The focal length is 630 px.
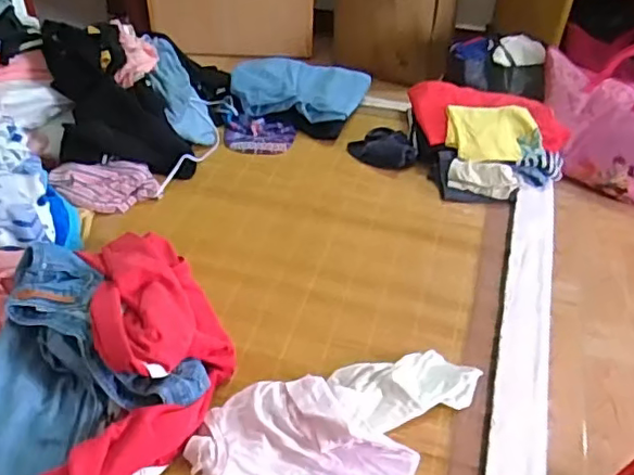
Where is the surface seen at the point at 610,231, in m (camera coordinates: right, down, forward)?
(0.909, -0.019, 1.996)

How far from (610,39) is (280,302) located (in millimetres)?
1731

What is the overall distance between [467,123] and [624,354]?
0.834m

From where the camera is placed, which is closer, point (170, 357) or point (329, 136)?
point (170, 357)

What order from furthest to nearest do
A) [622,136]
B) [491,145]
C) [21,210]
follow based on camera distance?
1. [622,136]
2. [491,145]
3. [21,210]

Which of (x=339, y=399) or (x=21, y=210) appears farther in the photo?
(x=21, y=210)

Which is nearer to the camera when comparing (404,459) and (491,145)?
(404,459)

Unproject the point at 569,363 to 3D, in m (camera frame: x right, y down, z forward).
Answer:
(0.650, 0.327, 1.655)

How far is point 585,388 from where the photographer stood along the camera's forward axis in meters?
1.569

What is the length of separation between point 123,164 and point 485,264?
2.409 ft

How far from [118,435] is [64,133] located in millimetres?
710

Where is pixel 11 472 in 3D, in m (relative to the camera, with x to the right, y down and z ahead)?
(-0.387, 0.298, 0.773)

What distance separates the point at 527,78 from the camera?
83.48 inches

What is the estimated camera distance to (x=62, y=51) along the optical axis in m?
1.259

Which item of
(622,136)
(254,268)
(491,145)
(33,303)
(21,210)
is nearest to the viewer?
(33,303)

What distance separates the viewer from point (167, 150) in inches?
49.95

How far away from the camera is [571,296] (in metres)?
1.804

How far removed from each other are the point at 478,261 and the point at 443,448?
1.240 ft

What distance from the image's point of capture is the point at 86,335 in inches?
34.11

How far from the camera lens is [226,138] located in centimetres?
141.3

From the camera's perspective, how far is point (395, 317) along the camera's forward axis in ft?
3.410

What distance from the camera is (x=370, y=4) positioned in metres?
2.372

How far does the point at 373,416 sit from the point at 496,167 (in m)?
0.617
